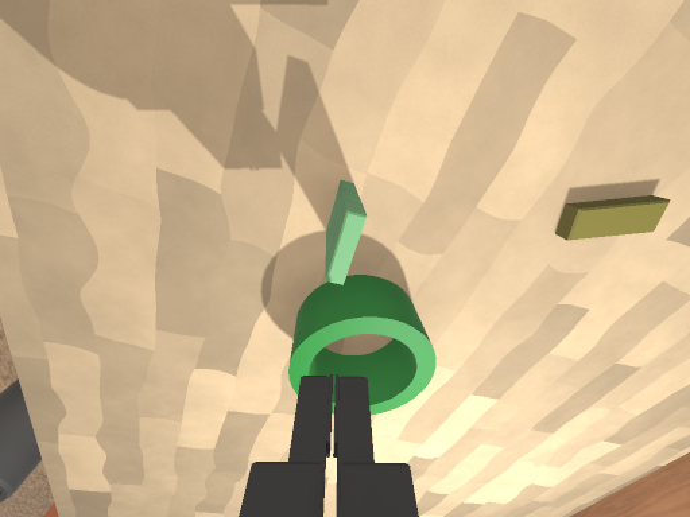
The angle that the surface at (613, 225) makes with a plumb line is 90°.
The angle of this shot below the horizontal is 61°.
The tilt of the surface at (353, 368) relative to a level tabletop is 90°.
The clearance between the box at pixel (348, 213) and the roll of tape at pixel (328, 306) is 35 mm.
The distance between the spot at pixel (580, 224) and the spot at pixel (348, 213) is 169 mm.
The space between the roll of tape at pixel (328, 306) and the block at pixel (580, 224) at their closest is 115 mm.
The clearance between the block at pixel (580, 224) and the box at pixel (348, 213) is 147 mm.
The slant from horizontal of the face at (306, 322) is 89°.
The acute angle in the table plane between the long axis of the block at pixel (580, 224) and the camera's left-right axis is 5°.
